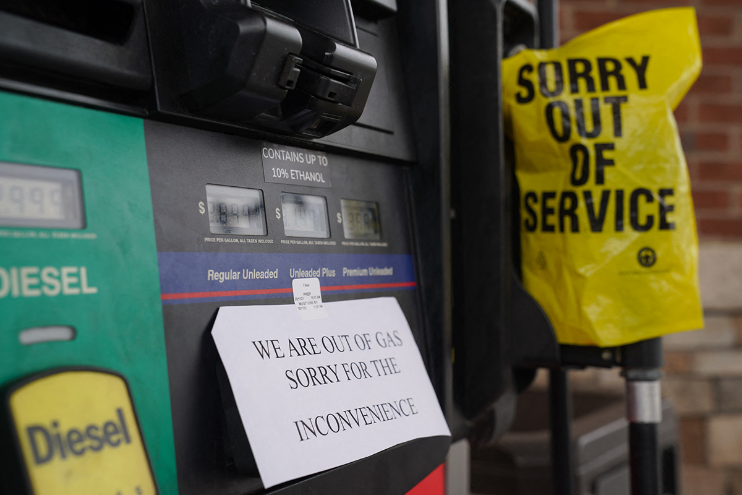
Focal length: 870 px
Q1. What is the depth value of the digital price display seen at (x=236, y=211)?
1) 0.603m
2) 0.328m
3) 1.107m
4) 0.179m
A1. 3)

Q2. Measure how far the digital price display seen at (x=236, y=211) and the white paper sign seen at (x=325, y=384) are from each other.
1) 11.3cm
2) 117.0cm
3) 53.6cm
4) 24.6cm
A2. 4)

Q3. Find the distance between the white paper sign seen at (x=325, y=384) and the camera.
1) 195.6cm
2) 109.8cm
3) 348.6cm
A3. 2)

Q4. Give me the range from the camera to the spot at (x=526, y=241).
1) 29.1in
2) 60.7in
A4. 2)

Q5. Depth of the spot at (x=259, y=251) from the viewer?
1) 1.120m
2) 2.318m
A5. 1)

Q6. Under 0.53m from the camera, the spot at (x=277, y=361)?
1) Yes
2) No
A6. 2)

